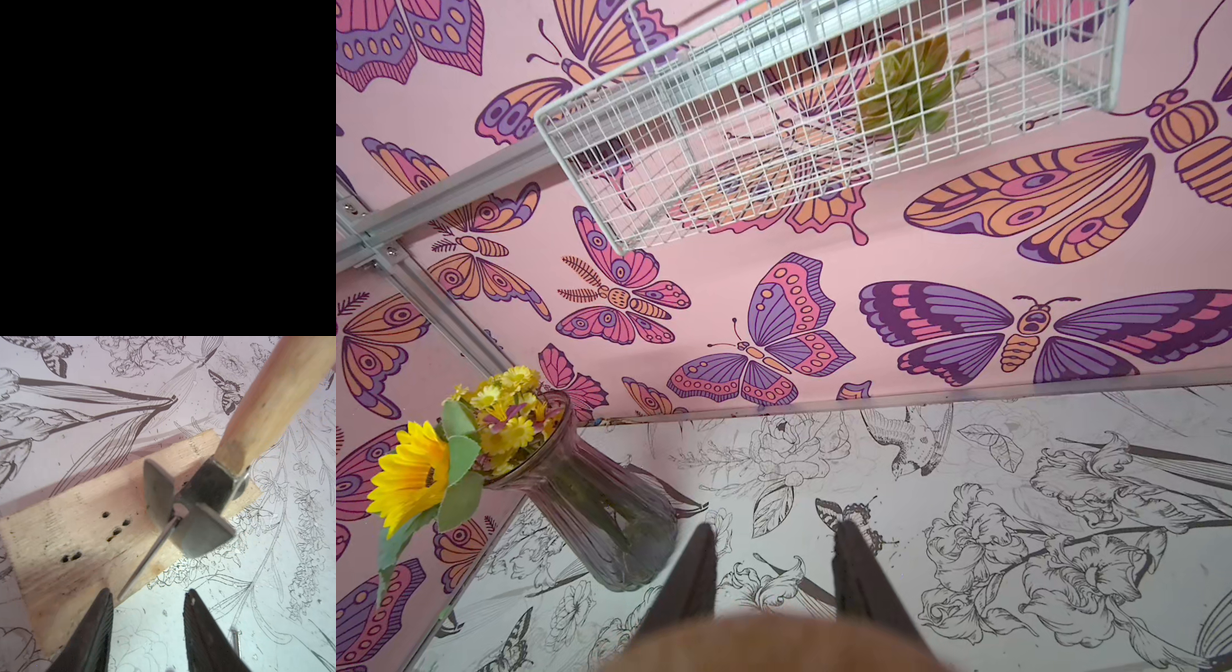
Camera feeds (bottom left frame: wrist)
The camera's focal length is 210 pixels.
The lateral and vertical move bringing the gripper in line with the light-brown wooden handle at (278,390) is 50 millimetres right and 81 millimetres up.
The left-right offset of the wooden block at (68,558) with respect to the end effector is 51 millimetres left.
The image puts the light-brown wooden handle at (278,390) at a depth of 81 millimetres.
